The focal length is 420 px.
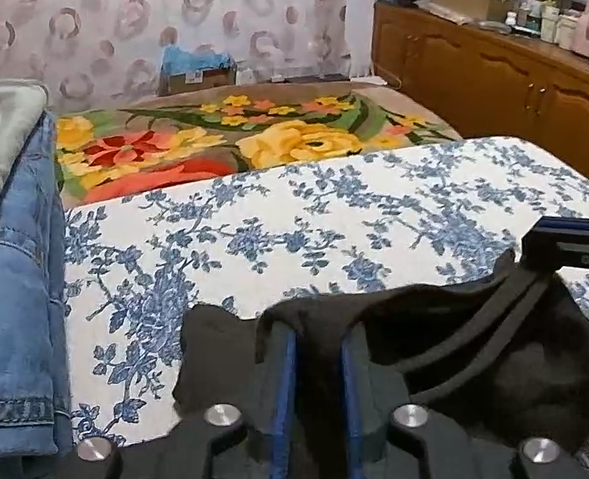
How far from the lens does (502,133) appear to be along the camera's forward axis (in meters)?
1.497

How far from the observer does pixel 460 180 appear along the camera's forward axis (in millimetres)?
376

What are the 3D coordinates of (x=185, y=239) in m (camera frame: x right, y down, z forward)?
(-0.079, 0.000, 0.298)

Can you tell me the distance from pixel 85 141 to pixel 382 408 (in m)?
1.185

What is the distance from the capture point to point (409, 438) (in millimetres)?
71

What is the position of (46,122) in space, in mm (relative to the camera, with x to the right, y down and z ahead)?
(-174, -80, 250)

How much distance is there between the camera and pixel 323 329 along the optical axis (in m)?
0.116

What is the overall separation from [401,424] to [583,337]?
170 mm

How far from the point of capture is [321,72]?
6.921 feet

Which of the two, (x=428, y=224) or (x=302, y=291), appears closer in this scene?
(x=302, y=291)

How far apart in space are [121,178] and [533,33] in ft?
5.633

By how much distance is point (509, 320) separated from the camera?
0.164m

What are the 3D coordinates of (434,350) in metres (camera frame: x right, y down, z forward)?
(0.052, 0.042, 0.148)

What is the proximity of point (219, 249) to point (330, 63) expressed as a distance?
2.054 metres

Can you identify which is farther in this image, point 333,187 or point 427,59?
point 427,59

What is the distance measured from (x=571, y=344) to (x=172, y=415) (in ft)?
0.676

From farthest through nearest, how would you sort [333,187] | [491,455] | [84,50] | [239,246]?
[84,50]
[333,187]
[239,246]
[491,455]

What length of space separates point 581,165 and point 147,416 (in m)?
1.484

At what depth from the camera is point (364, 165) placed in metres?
0.391

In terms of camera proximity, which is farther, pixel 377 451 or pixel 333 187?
pixel 333 187

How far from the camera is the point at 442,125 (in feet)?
4.048

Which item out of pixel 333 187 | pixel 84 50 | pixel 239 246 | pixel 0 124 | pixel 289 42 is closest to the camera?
pixel 0 124

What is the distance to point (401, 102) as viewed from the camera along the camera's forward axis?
1.371m
